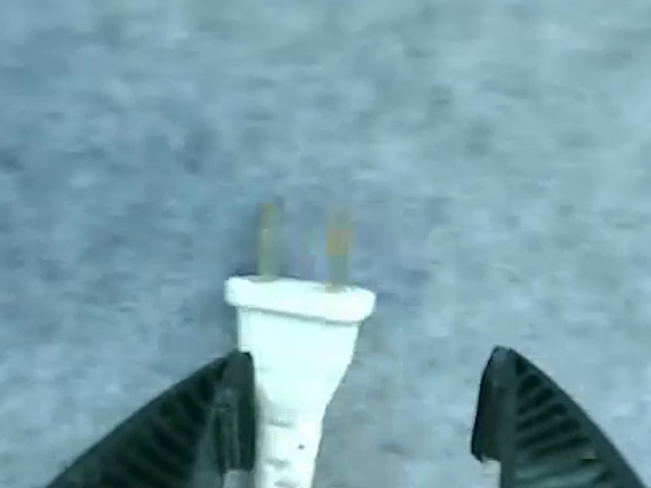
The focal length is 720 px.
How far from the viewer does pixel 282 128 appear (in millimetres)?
129

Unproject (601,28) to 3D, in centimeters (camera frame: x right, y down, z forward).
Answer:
(5.1, -4.0, 13.6)

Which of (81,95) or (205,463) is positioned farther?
(81,95)

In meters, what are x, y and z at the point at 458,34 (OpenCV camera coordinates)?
(0.024, -0.038, 0.131)

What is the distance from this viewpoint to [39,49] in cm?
11.9

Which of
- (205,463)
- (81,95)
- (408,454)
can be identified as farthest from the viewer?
(408,454)

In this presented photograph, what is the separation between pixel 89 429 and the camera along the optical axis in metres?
0.135

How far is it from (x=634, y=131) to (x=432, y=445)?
0.073 meters

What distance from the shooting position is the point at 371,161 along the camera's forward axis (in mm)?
133

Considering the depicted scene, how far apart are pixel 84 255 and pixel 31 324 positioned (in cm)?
1.6

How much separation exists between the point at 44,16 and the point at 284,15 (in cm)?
3.9

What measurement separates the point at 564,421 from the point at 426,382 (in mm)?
43

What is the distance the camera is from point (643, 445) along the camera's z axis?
0.157m

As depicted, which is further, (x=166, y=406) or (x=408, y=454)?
(x=408, y=454)

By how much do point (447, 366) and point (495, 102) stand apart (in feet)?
0.171

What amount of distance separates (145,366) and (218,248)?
2.6 centimetres

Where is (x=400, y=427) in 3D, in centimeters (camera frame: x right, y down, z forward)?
(1.5, 3.7, 14.6)

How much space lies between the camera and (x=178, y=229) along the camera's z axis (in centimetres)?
13.0

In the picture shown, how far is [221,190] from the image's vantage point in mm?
130

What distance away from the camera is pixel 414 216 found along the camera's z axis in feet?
0.451

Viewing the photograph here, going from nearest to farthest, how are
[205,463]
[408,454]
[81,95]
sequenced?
[205,463] → [81,95] → [408,454]

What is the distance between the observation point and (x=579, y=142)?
140 mm

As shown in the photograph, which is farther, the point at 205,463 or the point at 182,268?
the point at 182,268
